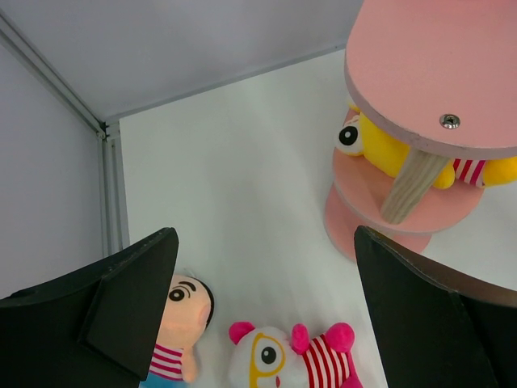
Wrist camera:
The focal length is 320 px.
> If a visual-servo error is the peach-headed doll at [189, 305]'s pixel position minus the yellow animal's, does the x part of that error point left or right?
left
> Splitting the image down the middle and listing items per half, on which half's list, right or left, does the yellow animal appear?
right
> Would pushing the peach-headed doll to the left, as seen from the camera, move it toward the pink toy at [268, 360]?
no
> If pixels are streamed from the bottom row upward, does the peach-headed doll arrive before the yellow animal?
yes
